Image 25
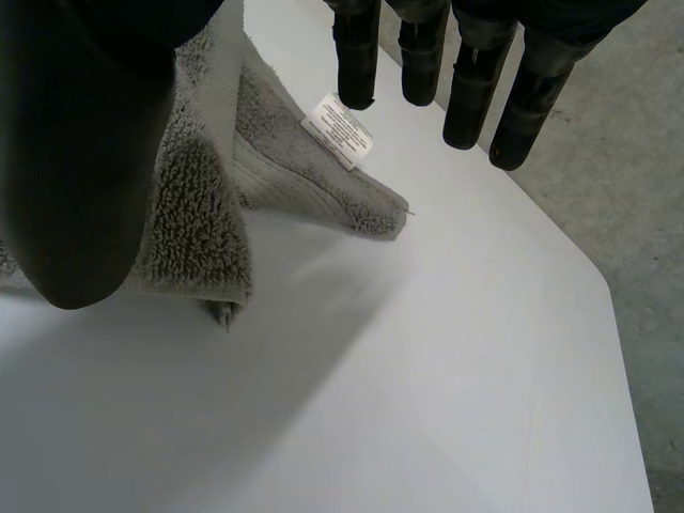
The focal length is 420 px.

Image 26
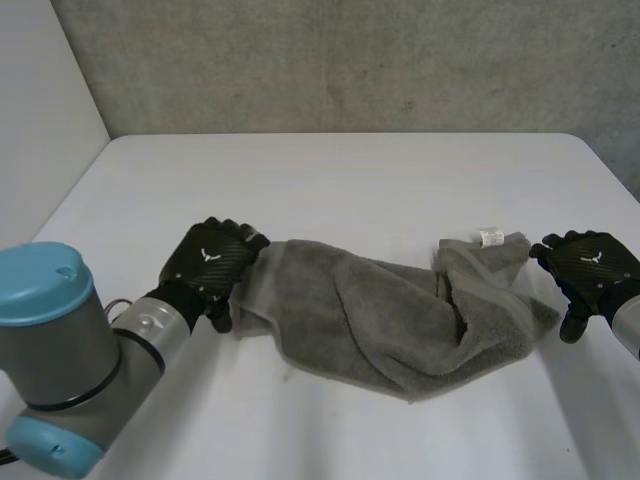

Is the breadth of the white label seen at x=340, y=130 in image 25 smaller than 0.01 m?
no
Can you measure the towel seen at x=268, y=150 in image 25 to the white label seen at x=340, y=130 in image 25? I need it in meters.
0.058 m
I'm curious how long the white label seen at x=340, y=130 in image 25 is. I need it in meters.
0.047 m
